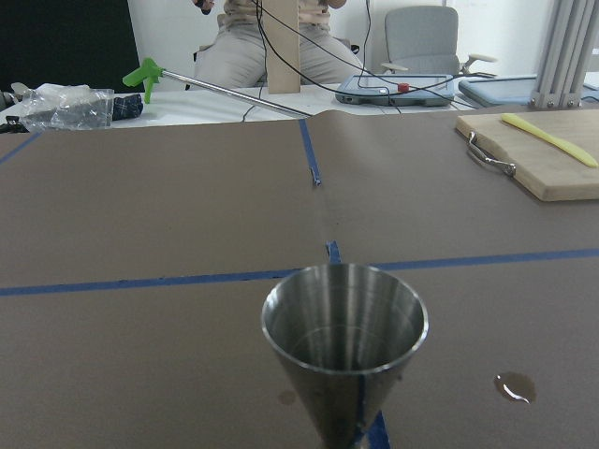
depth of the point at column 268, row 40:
46.1 in
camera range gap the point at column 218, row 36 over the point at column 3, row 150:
37.2 in
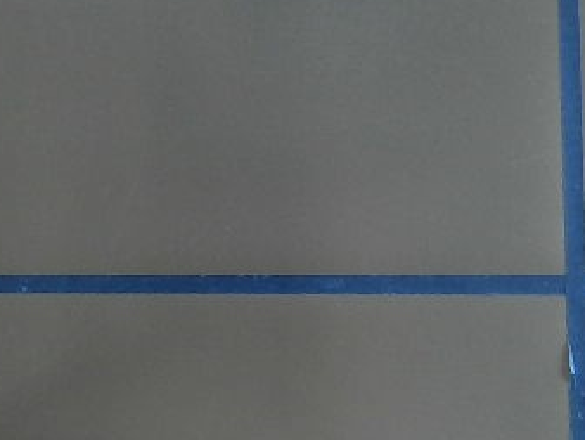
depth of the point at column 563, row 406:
15.9 in
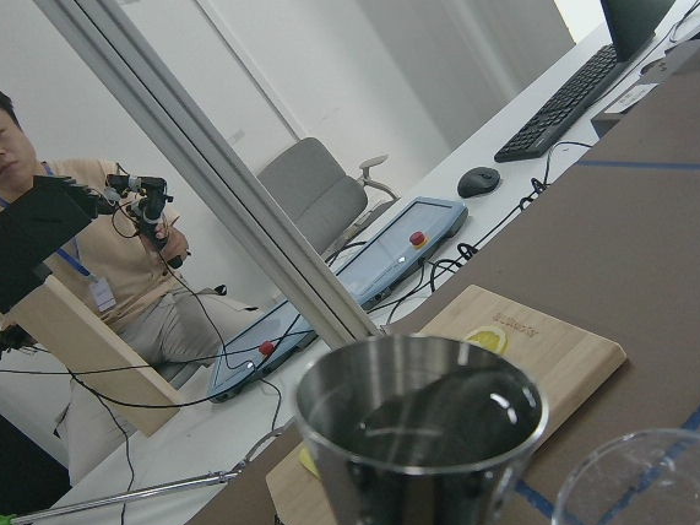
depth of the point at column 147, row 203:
49.2 in
